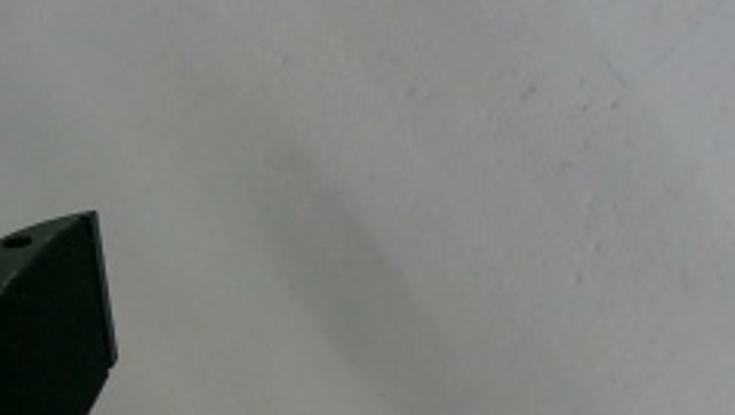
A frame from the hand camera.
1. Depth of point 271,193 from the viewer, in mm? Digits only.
212
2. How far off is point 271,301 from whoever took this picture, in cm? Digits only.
21
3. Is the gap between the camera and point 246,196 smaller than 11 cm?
No.
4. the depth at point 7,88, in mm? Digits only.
199
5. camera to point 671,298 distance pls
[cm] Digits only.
24
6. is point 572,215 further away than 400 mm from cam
No.
